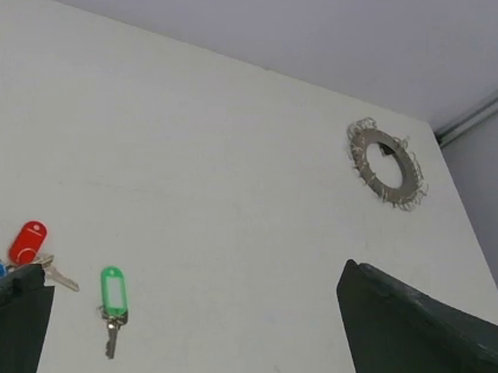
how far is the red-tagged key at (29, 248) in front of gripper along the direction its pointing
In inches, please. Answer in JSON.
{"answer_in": 7.1}

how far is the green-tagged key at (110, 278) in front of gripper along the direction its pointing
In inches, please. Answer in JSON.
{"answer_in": 7.0}

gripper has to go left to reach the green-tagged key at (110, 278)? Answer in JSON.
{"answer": true}

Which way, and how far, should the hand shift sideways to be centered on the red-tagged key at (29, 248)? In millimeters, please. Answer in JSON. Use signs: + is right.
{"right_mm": -156}

